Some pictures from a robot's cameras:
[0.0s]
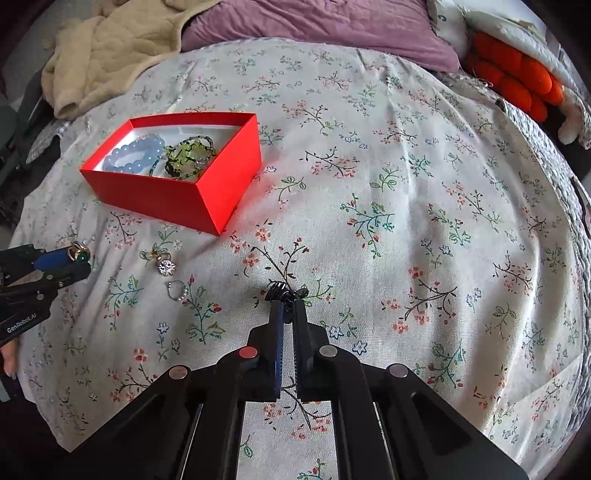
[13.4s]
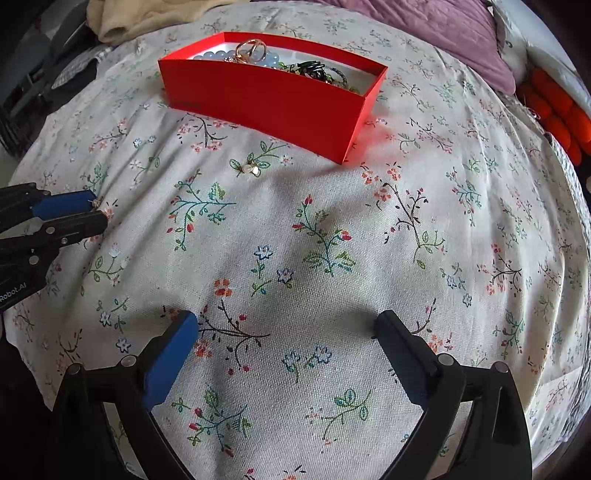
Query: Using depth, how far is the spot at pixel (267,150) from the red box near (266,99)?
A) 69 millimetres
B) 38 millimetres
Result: B
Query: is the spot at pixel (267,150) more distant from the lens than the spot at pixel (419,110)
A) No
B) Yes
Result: A
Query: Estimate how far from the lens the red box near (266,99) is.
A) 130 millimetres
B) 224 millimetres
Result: A
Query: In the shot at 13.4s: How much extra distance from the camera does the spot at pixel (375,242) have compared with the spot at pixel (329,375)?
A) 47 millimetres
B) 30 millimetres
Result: B
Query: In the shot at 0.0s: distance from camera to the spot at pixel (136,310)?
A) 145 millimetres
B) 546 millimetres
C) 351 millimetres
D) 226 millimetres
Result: A
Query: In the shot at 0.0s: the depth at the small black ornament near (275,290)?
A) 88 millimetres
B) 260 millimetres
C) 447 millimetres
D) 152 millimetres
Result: D
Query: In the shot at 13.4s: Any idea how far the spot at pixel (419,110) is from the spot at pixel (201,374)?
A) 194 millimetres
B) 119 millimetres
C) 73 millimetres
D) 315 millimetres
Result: D
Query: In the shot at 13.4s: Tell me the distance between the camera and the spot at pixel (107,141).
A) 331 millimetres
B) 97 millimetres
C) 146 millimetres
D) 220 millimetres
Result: C
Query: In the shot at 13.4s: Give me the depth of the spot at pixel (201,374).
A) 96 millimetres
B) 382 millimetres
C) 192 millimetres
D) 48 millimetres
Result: A
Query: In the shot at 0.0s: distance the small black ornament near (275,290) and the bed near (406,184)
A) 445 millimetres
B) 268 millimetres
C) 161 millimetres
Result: C
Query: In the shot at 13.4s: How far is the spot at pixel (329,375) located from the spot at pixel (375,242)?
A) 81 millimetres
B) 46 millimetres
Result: A
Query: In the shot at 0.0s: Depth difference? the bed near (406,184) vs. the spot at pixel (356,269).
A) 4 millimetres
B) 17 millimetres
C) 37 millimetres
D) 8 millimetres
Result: C
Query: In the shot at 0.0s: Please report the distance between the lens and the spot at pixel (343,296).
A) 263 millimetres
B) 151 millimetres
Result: B
